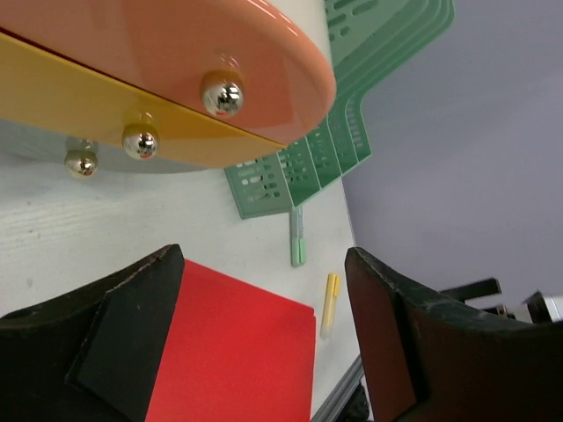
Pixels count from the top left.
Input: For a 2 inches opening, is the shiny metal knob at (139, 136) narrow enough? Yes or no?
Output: Yes.
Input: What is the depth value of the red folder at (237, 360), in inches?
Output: 17.1 inches.
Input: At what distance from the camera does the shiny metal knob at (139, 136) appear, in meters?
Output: 0.209 meters.
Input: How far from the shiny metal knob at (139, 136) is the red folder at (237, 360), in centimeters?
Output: 32.5 centimeters.
